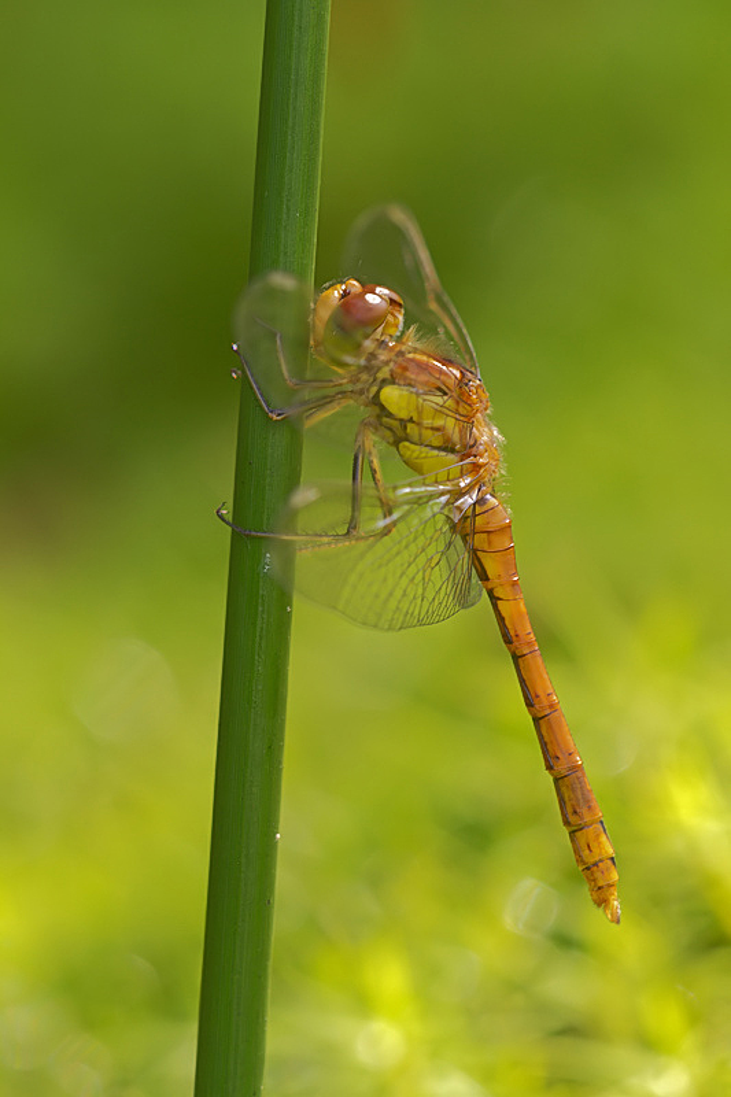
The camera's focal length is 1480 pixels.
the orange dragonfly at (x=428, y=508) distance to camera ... 0.087 m
